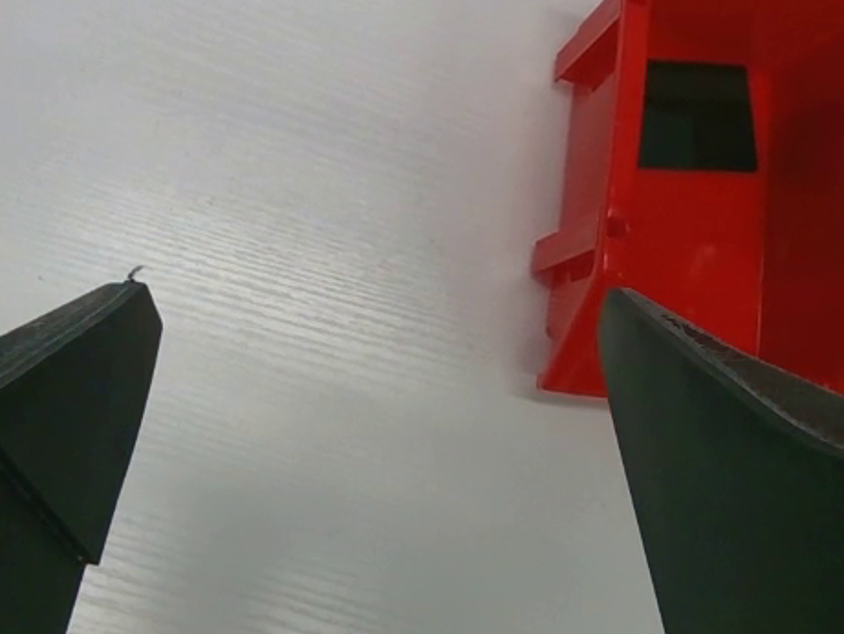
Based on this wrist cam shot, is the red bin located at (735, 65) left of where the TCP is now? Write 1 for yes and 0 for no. 0
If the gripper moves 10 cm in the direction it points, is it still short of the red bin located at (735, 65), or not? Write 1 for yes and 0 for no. 1
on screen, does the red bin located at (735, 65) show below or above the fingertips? above
